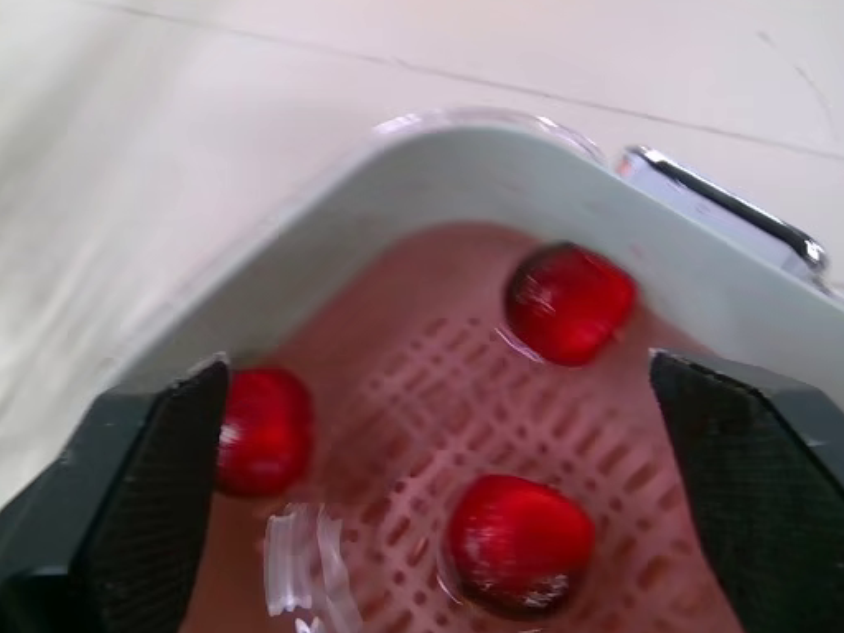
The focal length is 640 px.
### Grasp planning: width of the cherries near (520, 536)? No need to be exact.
For the cherries near (520, 536), the width is 3 cm.

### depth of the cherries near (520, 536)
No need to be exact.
The distance from the camera to the cherries near (520, 536) is 13 cm.

